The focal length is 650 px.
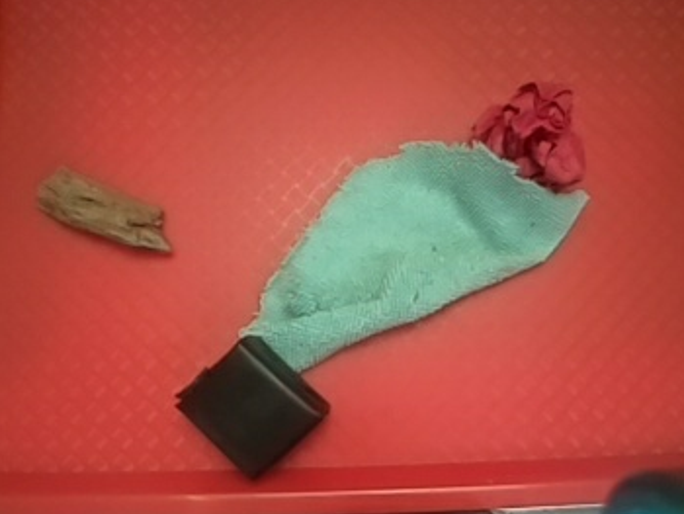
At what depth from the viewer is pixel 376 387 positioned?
0.277 meters

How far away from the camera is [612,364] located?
0.278 metres

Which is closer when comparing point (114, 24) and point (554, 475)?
point (554, 475)

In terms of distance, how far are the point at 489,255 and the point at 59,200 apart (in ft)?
0.613

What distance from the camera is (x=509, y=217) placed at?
0.923 feet

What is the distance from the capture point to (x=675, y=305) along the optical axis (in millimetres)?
283

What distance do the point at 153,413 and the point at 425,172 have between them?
157mm

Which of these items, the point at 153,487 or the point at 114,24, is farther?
the point at 114,24

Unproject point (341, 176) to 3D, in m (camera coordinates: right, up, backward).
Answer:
(-0.001, 0.036, -0.296)

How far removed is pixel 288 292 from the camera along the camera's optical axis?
27.9cm

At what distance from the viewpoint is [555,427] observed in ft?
0.897

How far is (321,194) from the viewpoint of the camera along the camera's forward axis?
294mm

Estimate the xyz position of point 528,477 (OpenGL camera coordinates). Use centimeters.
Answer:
(8.0, -9.3, -26.4)

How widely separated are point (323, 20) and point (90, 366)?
18.9cm

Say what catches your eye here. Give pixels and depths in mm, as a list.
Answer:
- rough brown-grey wood chip (104, 214): 279 mm

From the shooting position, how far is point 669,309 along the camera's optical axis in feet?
0.928

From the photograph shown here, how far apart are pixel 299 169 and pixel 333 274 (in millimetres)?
52
